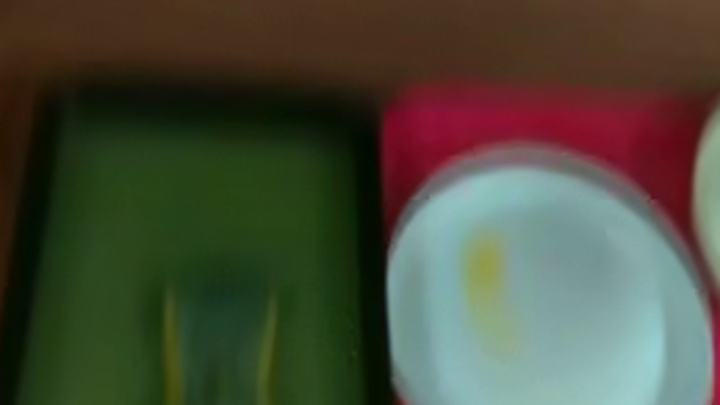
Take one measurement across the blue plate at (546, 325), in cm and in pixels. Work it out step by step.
Actual size ~ 18.6 cm
Opposite edges: (389, 328), (710, 328)
Size in the image = 710 - 389 = 321 px
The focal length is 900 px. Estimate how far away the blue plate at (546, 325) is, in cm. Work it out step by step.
Distance = focal length * actual size / size in the image = 900 * 18.6 / 321 = 52.1 cm
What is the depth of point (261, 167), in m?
0.52
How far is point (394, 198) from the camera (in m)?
0.53
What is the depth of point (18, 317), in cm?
44.0
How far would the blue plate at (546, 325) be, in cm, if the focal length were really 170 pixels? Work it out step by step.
Distance = focal length * actual size / size in the image = 170 * 18.6 / 321 = 9.9 cm
